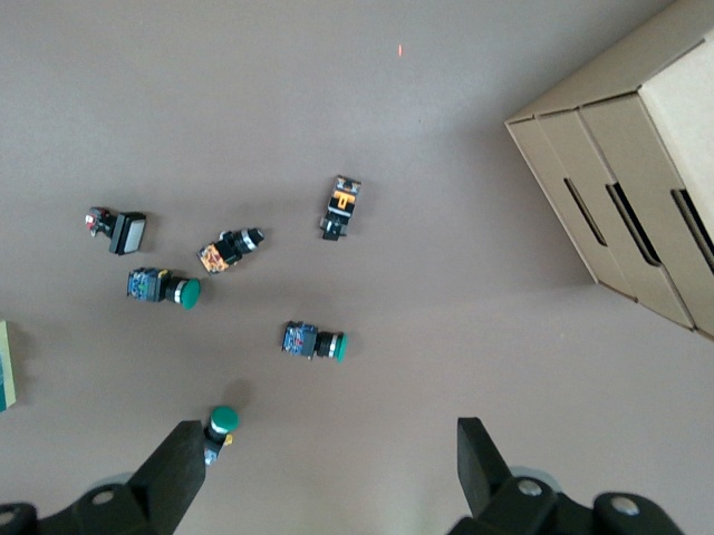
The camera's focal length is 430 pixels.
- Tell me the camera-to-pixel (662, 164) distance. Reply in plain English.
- Pixel (662, 164) has a depth from the camera of 11.4 inches.
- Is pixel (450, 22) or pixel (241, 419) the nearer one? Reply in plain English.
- Comparing pixel (450, 22) with pixel (241, 419), the nearer to the camera is pixel (450, 22).
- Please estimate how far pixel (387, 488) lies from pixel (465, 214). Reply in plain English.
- A straight line from pixel (387, 488) to pixel (465, 214) would be 16.3 inches long.
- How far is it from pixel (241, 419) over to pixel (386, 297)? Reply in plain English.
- From pixel (241, 419) to pixel (386, 297) it is 10.6 inches.
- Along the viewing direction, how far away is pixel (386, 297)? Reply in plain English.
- In camera coordinates, pixel (386, 297) has a depth of 22.0 inches.
